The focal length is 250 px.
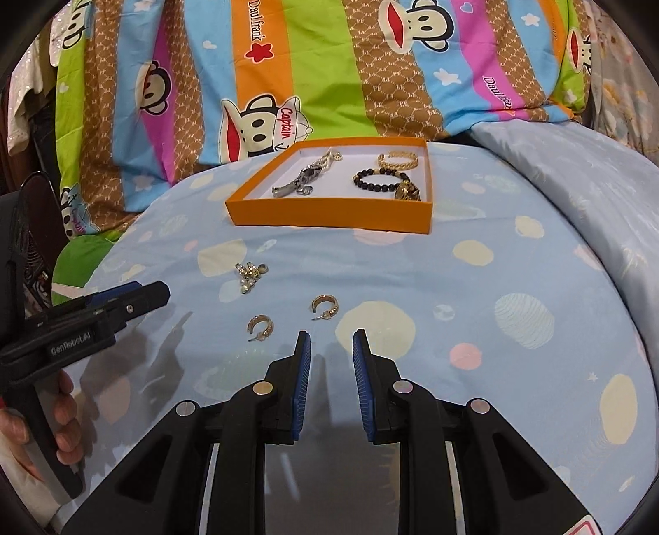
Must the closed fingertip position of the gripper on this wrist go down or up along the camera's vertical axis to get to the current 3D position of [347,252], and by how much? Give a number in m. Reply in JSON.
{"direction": "up", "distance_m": 0.057}

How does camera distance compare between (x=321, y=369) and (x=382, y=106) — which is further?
(x=382, y=106)

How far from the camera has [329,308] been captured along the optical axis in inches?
6.66

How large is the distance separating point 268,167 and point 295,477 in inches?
13.21

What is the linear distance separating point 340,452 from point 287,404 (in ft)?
0.194

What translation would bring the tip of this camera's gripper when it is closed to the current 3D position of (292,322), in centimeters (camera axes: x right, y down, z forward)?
(-2.7, -0.7, 3.7)

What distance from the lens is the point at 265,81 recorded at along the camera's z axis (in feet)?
1.412

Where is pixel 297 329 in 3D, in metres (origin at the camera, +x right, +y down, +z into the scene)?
(-0.021, 0.034, 0.161)

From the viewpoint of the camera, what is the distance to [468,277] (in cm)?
16.6

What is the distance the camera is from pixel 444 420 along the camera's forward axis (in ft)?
0.215

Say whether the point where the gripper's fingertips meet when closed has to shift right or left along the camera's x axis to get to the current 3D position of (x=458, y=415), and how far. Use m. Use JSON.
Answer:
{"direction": "right", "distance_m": 0.041}

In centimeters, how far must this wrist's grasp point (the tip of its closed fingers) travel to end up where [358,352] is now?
2.8

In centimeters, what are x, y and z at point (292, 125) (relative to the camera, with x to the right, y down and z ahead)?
(-8.4, -32.8, 47.8)

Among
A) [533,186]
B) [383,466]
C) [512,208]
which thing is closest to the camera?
[383,466]

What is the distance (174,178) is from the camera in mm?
542

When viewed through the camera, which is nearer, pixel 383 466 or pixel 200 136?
pixel 383 466

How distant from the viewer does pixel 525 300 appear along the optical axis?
0.465ft

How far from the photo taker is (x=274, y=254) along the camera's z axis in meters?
0.218

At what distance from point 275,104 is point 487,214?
19.12 inches

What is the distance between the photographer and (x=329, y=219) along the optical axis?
226mm

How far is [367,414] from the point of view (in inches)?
2.93

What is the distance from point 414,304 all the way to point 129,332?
0.248 meters

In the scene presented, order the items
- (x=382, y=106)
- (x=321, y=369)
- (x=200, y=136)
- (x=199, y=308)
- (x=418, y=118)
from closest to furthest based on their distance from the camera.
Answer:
(x=321, y=369) < (x=199, y=308) < (x=418, y=118) < (x=382, y=106) < (x=200, y=136)

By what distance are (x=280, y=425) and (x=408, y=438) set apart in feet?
0.121

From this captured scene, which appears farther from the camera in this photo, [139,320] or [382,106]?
[382,106]

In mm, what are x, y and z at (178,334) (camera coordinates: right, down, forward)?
(-120, 45, 173)

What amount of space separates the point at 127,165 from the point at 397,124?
2.164 ft
